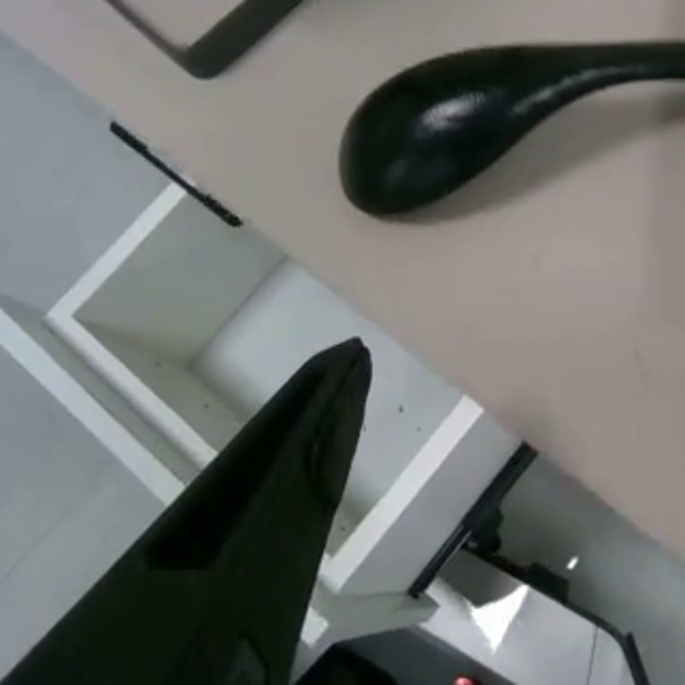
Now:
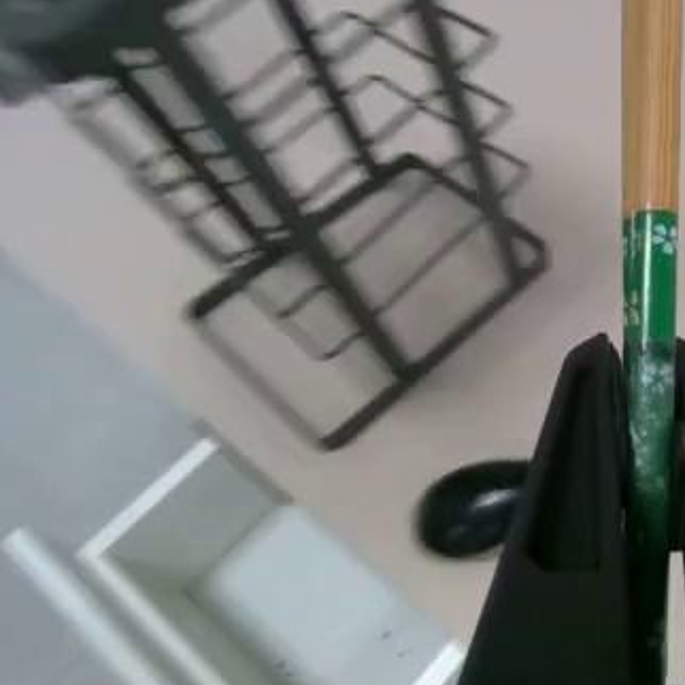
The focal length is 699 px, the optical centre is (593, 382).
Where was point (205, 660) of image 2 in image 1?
[196, 425]
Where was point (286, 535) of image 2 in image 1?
[290, 303]
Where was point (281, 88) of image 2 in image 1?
out of view
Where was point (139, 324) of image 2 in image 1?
out of view
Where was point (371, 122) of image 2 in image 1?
out of view
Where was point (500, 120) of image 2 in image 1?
out of view
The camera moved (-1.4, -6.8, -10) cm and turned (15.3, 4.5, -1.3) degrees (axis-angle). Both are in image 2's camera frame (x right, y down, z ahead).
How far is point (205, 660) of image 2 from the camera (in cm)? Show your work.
Same point in image 1: (196, 425)
Lens distortion: small
Corrected for the turn = (196, 425) rotated by (-15.3, -4.5, 1.3) degrees = (92, 617)
Parallax in x = 92 - 205 = -113 px
Pixels from centre = 92 - 593 = -501 px
Depth = (focal length × move right - pixels from centre × move ahead) / parallax = (699 × (-1.4) - (-501) × (-10)) / (-113) = (-978.6 - 5010) / (-113) = -5988.6 / (-113) = 53.0 cm
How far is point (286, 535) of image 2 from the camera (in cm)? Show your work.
Same point in image 1: (290, 303)
Lens distortion: small
Corrected for the turn = (290, 303) rotated by (-15.3, -4.5, 1.3) degrees = (220, 484)
Parallax in x = 220 - 286 = -66 px
Pixels from centre = 220 - 593 = -373 px
Depth = (focal length × move right - pixels from centre × move ahead) / parallax = (699 × (-1.4) - (-373) × (-10)) / (-66) = (-978.6 - 3730) / (-66) = -4708.6 / (-66) = 71.3 cm
